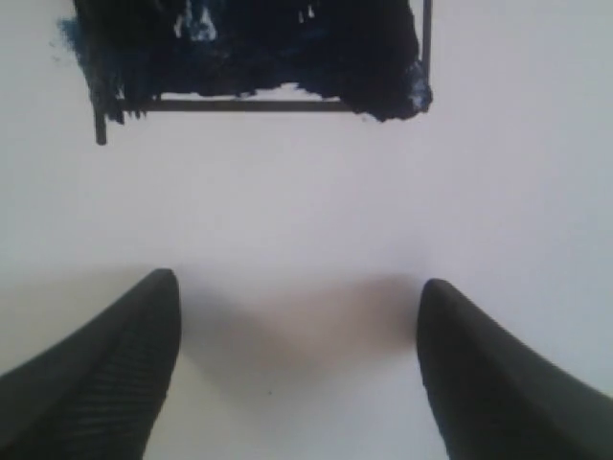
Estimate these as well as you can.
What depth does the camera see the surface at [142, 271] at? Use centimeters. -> 12.5 cm.
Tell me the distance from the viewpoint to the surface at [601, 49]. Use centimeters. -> 12.4 cm.
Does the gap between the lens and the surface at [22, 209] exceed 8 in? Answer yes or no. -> No.
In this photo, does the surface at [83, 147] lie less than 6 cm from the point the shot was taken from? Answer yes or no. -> No.
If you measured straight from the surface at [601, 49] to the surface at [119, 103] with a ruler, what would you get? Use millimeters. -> 125 mm.
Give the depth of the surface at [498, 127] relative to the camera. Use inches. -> 4.9 in.
